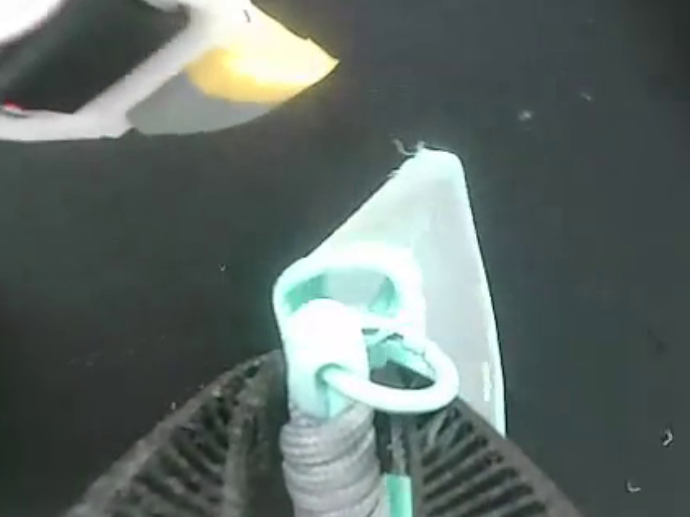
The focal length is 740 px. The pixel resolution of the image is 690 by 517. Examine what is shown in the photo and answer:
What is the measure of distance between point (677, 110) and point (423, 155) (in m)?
0.167

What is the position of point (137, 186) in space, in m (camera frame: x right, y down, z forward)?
(-0.088, -0.030, 0.320)

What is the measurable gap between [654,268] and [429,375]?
1.033ft

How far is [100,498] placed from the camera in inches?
3.76

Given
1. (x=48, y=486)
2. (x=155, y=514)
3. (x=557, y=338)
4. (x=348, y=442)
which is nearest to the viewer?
(x=155, y=514)

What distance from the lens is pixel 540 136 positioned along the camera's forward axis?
0.391 meters

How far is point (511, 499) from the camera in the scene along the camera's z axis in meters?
0.094

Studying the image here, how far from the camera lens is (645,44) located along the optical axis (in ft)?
1.394

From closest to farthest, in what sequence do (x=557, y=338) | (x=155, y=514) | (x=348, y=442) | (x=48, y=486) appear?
(x=155, y=514) → (x=348, y=442) → (x=48, y=486) → (x=557, y=338)

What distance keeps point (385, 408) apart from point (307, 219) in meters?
0.230

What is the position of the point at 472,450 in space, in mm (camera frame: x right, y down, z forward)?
(18, 27, 104)

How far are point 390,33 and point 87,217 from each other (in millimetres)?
172

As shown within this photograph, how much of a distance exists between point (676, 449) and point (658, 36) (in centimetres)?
23.5

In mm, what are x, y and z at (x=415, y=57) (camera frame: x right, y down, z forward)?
(36, -101, 375)

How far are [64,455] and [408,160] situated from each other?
20.1cm

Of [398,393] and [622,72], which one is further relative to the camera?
[622,72]

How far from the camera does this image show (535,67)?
39.8 centimetres

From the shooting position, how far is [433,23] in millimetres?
382

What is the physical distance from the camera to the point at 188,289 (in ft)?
1.047

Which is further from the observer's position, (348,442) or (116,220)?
(116,220)

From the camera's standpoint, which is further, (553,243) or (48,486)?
(553,243)

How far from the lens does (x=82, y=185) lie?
0.313m

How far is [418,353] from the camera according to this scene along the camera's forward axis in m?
0.129
